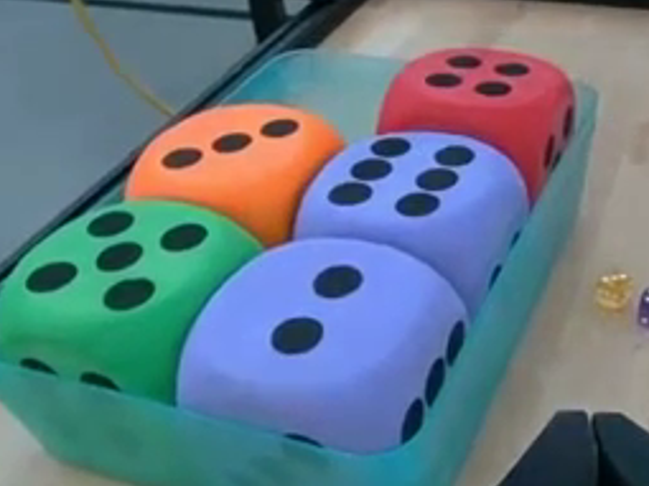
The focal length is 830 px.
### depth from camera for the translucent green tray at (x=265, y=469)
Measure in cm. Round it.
That's 27 cm.

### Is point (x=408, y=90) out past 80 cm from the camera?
nope

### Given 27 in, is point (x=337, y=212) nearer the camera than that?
yep

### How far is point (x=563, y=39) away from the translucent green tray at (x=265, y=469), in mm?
448 mm

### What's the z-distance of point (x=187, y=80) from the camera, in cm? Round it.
Its depth is about 256 cm.

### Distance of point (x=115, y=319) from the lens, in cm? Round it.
29 cm from the camera.

